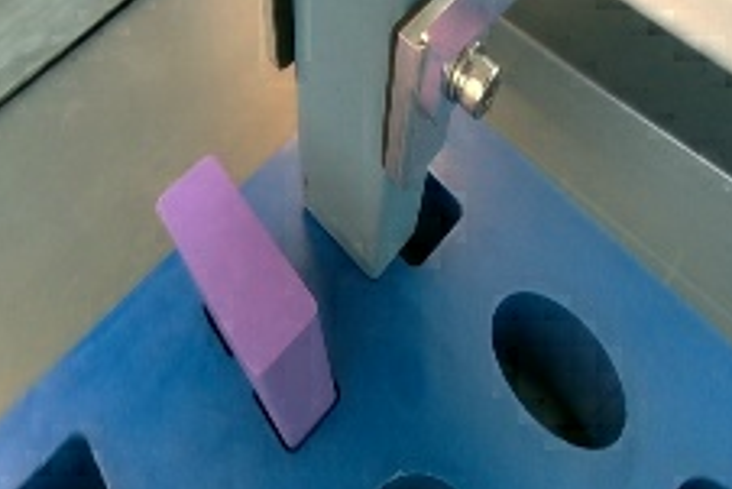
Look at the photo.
the purple block at (251, 296) depth value ... 5.2 inches
the purple block at (251, 296) width, estimated ... 0.9 inches
